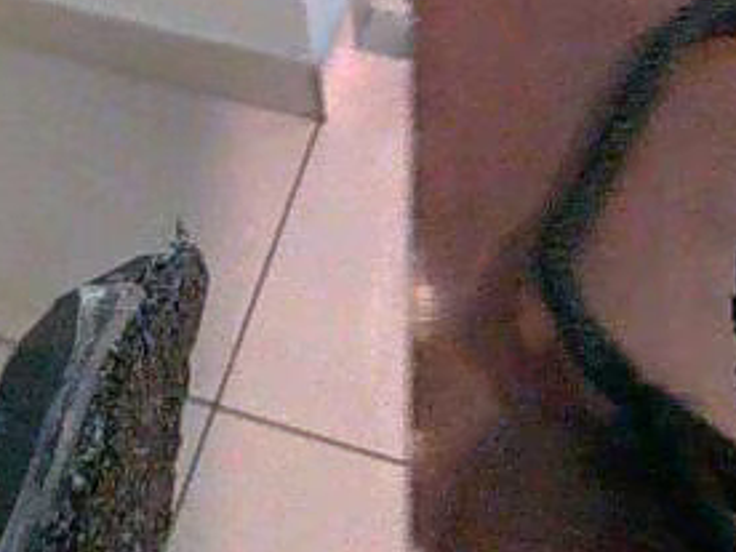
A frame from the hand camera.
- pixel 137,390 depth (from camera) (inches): 3.6
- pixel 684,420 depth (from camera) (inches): 4.7
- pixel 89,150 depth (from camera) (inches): 35.5
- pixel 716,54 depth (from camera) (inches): 5.5
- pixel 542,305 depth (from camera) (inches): 5.0
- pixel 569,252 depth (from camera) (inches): 5.1
